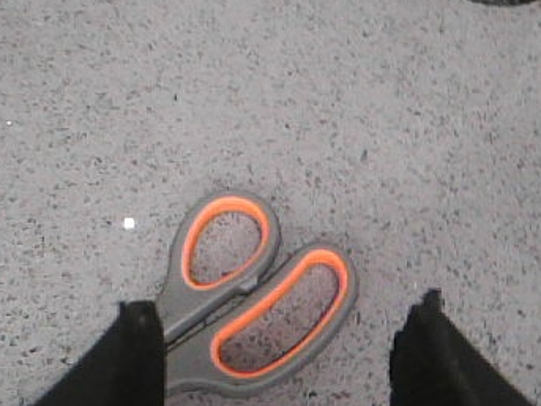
How far away along the pointing direction is the scissors at column 205, row 315 from the gripper fingertips? Roughly is fine.
=> Roughly 158 mm
Follow the gripper's pointing line: does it get within 50 mm of the scissors at column 205, row 315?
=> No
